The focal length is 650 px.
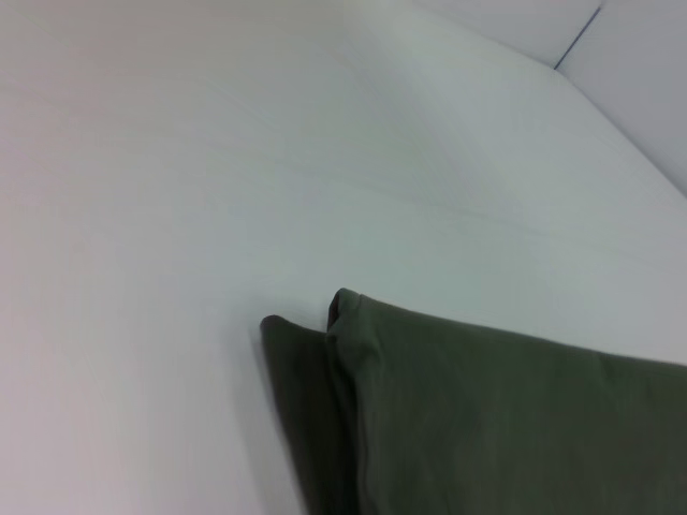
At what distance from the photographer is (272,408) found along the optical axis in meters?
0.294

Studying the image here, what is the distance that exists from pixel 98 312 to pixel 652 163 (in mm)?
994

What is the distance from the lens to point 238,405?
0.936 feet

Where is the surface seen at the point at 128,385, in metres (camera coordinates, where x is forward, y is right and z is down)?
(0.265, -0.084, 0.050)

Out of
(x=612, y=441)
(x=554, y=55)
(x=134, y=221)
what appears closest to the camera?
(x=134, y=221)

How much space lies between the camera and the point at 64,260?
0.298m

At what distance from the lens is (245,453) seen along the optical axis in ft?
0.883

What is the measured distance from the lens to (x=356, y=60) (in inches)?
28.12

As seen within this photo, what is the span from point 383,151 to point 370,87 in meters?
0.134

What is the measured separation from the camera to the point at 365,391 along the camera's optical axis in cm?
31.2

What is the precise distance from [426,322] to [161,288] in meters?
0.164

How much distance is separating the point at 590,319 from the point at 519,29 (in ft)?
2.491

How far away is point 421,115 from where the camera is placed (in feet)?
2.263

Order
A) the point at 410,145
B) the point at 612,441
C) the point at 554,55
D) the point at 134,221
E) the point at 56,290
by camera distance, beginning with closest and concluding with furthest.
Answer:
the point at 56,290 → the point at 134,221 → the point at 612,441 → the point at 410,145 → the point at 554,55

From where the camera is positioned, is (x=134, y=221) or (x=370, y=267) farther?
(x=370, y=267)

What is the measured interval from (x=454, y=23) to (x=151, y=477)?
0.997m

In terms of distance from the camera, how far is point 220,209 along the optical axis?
385 millimetres

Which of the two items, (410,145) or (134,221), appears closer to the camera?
(134,221)

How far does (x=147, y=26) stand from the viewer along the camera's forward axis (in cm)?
52.0

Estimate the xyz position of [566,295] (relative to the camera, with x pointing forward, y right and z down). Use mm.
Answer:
(535, 187, 28)

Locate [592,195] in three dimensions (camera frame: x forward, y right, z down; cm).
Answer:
(77.3, 29.9, -7.7)

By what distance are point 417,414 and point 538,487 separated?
0.074 metres
